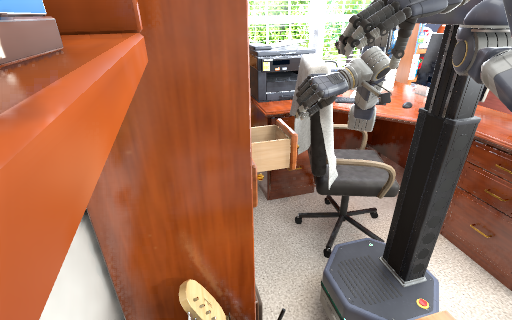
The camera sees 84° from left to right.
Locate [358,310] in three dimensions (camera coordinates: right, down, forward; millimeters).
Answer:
(433, 635, 1210)

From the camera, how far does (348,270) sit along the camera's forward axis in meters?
1.39

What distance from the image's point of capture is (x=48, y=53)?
0.09m

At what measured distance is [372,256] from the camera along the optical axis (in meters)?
1.47

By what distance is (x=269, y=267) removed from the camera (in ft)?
5.69

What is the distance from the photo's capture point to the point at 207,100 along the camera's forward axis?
449 mm

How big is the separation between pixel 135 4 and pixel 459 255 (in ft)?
7.28

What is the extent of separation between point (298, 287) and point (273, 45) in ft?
5.71

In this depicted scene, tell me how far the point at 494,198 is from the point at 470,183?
0.15m

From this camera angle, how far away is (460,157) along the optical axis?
103.7 centimetres

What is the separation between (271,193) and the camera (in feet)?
7.64

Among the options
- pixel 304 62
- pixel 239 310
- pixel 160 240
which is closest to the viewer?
pixel 160 240

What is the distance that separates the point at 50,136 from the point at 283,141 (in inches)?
26.37

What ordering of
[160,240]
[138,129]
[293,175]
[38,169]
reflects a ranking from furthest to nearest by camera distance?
[293,175], [160,240], [138,129], [38,169]

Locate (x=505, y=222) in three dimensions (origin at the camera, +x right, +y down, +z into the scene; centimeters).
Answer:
(132.5, 33.2, 152.3)

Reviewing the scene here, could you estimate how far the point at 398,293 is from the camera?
50.22 inches

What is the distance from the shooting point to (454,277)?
1.65 meters

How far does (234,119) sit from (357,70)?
0.41 m

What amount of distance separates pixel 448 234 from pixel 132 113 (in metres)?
2.15

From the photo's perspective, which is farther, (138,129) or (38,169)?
(138,129)

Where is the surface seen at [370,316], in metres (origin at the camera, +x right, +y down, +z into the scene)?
(0.474, 0.648, 1.187)

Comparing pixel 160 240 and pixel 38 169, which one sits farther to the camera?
pixel 160 240

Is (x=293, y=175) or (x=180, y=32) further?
(x=293, y=175)
